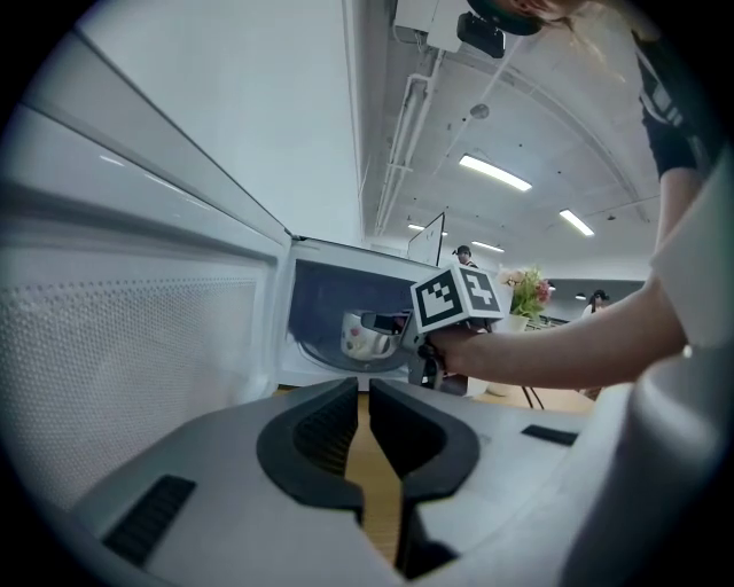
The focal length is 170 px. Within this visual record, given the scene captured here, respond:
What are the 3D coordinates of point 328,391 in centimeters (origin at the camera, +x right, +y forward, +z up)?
(-2.1, 8.6, -5.3)

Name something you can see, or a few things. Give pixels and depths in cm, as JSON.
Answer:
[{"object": "cup", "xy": [365, 335], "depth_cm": 31.7}]

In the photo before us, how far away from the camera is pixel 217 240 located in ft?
0.261

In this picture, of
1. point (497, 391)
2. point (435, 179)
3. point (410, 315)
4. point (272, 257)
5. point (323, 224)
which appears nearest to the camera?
point (272, 257)

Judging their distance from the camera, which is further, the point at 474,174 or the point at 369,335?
the point at 474,174

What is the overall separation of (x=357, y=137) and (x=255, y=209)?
1.851 metres

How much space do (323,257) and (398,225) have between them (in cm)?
555.6

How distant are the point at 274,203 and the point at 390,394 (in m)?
0.593

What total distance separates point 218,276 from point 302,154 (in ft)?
2.255

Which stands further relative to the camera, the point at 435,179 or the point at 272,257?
the point at 435,179

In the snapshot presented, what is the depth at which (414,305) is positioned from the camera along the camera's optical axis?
206 millimetres

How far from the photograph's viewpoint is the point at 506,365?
0.136 meters

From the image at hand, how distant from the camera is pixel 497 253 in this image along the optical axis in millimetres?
5033

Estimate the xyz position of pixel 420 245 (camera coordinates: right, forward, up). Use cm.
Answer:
(66.7, 205.8, 59.3)

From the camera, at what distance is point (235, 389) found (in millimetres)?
129

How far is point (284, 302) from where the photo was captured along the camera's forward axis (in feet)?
0.778

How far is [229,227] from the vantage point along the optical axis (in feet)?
0.287

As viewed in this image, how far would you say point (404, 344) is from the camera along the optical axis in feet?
0.690
